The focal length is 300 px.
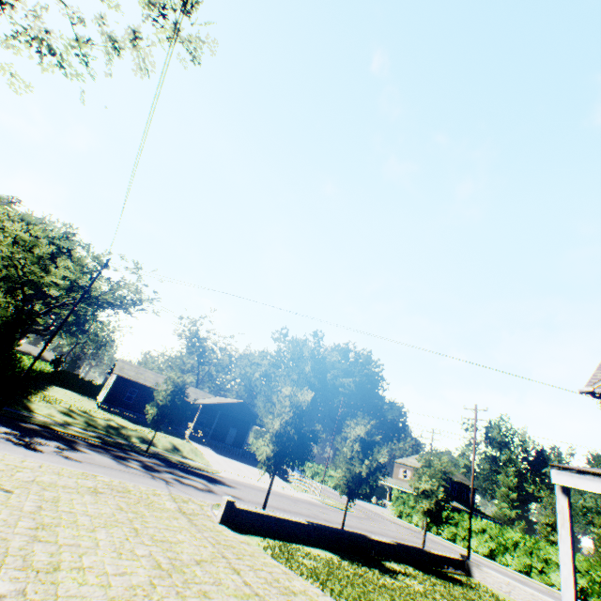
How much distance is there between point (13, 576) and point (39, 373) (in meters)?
46.4

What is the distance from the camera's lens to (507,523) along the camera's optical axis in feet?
255

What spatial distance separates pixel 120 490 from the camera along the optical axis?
39.6 ft

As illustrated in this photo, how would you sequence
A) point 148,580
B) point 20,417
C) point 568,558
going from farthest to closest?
point 20,417 > point 568,558 > point 148,580

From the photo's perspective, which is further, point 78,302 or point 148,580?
point 78,302

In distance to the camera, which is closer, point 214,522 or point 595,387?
point 595,387

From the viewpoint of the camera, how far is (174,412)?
77.3 ft

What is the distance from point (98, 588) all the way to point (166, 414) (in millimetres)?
20982

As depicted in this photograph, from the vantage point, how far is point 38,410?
927 inches

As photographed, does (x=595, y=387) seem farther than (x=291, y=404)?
No

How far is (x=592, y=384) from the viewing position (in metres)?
10.2

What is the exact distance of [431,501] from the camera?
22.3 m

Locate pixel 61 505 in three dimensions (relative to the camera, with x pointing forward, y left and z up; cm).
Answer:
(838, 666, -572)

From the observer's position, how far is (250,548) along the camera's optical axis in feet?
32.0

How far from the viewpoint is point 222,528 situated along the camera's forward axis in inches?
457

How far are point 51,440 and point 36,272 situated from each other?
13.8 metres

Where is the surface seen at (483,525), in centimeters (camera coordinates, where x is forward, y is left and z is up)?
(3381, -2055, -2531)

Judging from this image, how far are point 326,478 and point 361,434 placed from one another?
39.8 meters

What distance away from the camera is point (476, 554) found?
32062 mm

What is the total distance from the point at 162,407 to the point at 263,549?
15861 millimetres

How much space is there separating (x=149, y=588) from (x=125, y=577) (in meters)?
0.53

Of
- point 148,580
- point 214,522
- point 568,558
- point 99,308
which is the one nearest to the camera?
point 148,580

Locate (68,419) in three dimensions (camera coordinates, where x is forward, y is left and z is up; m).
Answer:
(24.52, 18.96, -9.69)
